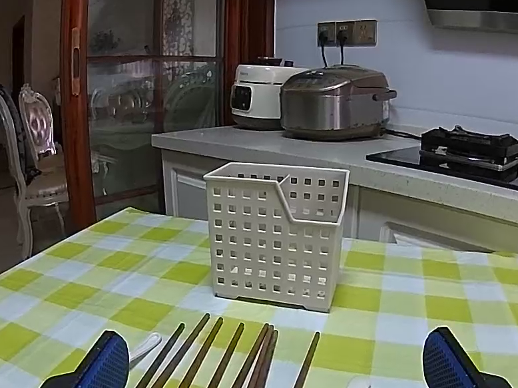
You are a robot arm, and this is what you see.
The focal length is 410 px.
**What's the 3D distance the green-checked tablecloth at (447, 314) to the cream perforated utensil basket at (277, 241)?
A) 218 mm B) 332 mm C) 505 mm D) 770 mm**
A

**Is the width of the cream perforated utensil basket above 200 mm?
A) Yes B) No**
B

